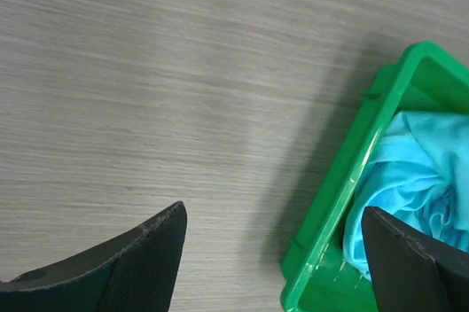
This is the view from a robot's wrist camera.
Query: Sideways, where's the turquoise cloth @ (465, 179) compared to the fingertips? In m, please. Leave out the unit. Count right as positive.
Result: +0.17
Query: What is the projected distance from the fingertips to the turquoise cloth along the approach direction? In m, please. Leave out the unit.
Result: 0.11
